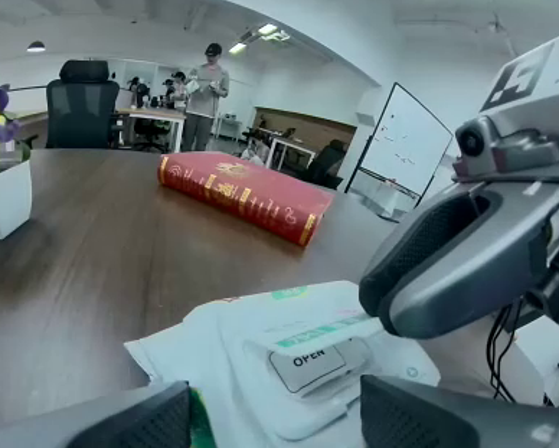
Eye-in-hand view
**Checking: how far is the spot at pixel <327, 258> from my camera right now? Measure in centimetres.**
Estimated at 30.0cm.

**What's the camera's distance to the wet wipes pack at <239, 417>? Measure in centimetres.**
It's roughly 6.8cm from the lens.

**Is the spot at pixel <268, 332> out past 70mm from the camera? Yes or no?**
Yes

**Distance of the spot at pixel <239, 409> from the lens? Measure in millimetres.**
Approximately 71mm.

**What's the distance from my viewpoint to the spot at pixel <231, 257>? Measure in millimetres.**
It's about 231mm away.

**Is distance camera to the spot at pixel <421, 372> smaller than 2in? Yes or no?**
No

